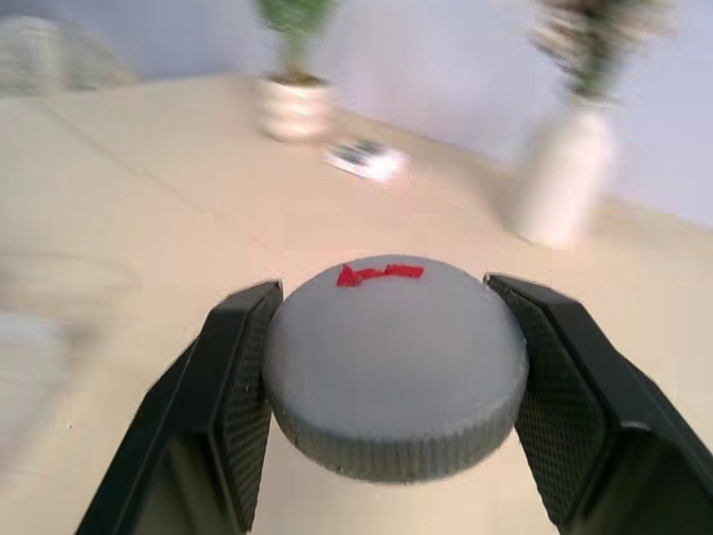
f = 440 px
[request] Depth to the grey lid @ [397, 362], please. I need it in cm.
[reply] Roughly 7.2 cm.
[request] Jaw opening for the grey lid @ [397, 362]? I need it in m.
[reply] Roughly 0.045 m.
